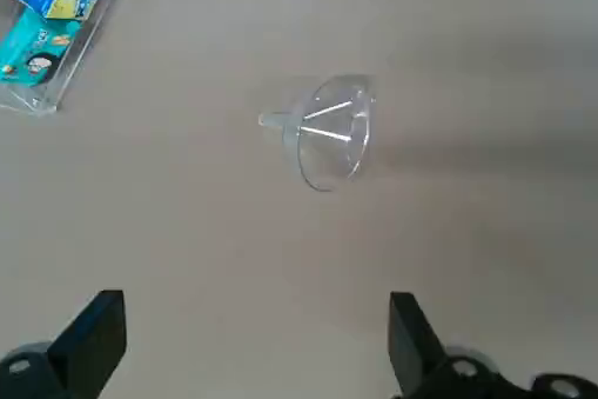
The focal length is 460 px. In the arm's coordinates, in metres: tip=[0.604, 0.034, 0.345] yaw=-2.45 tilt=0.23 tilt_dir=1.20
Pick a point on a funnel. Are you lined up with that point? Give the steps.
Funnel: at (329, 137)
Spot straight below the gripper: (346, 123)
Gap right in the picture ≈ -0.018 m
Gap up in the picture ≈ -0.016 m
Picture right, in the arm's axes = (cos(yaw), sin(yaw)) = (cos(-2.45), sin(-2.45)) = (-0.770, -0.638)
Picture up, in the arm's axes = (-sin(yaw), cos(yaw)) = (0.638, -0.770)
Move = gap right × picture right + gap up × picture up = -0.018 × (-0.770, -0.638) + (-0.016) × (0.638, -0.770) = (0.004, 0.024) m
Goal = tip + move = (0.604, 0.034) + (0.004, 0.024) = (0.608, 0.058) m
Distance to move = √(0.004² + 0.024²) = 0.024 m
Lined up (within 0.02 m)? 0.024 ≥ 0.02, so no
